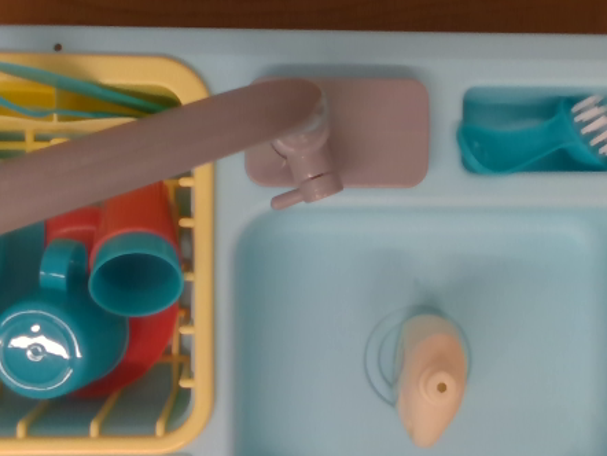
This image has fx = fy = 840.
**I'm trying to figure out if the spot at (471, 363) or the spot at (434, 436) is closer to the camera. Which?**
the spot at (434, 436)

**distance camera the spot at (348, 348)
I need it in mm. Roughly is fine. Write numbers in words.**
four hundred fifty-eight millimetres

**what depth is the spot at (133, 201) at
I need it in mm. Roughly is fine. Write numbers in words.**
three hundred ninety-three millimetres

